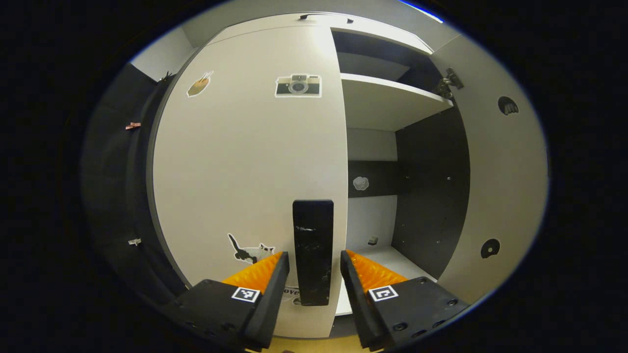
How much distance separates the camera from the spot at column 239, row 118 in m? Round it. 0.14
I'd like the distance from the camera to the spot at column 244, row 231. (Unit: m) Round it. 0.15
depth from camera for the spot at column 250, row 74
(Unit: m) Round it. 0.14
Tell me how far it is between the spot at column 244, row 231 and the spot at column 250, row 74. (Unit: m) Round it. 0.21
